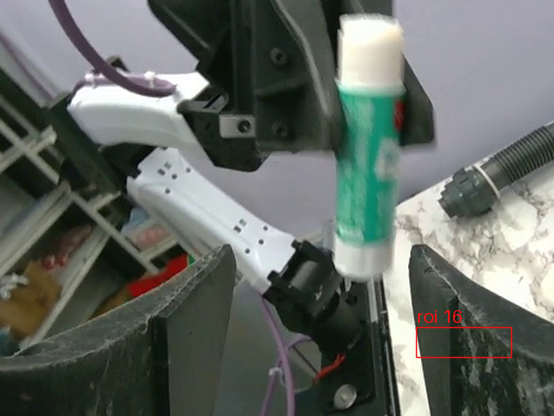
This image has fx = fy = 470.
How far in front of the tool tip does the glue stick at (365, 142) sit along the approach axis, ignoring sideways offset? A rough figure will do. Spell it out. thirteen millimetres
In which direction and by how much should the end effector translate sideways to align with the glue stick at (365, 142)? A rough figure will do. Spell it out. right by thirteen millimetres
